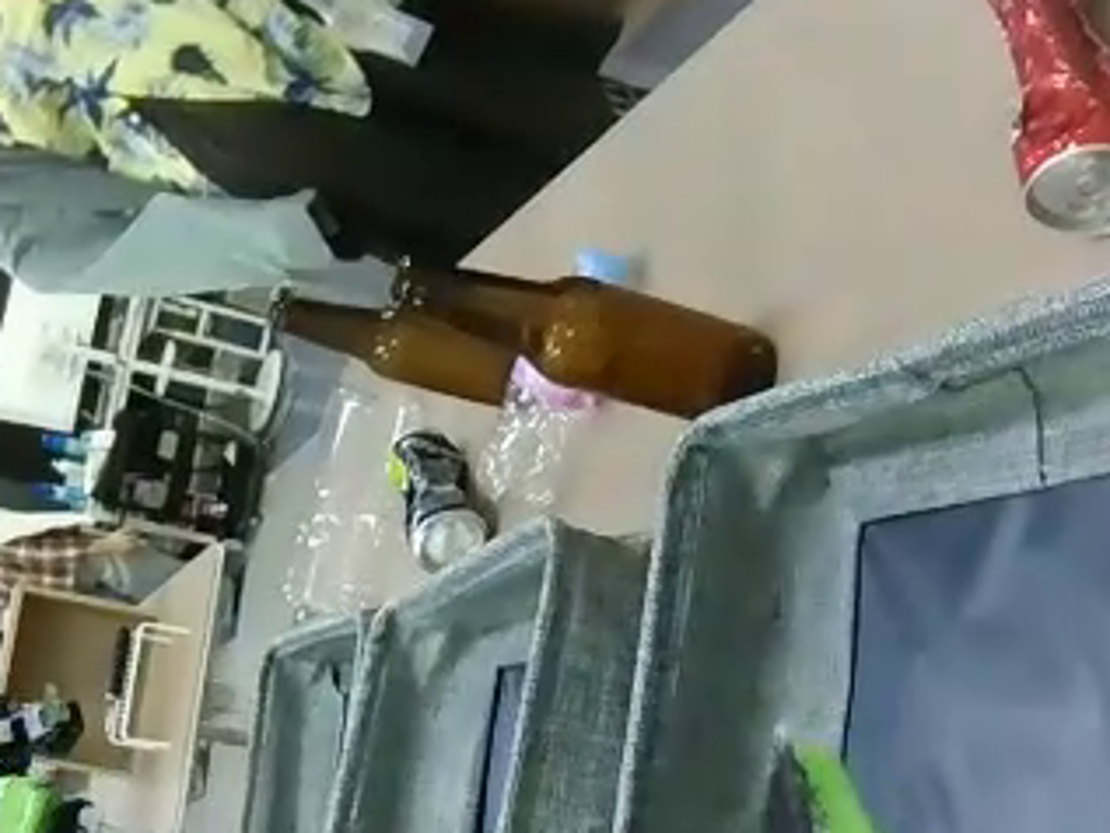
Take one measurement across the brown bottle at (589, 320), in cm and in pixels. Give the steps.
Actual size ~ 5.3 cm
Edge pixels: (571, 388), (600, 280)
Apparent size = sqrt((600 - 571)**2 + (388 - 280)**2) = 112 px
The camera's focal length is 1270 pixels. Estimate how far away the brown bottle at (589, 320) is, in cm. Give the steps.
Depth = focal length * actual size / apparent size = 1270 * 5.3 / 112 = 60.1 cm
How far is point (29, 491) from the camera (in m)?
5.885
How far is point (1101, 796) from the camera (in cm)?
35.9
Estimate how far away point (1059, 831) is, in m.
0.372
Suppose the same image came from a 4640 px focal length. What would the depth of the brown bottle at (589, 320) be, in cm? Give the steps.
Depth = focal length * actual size / apparent size = 4640 * 5.3 / 112 = 219.6 cm
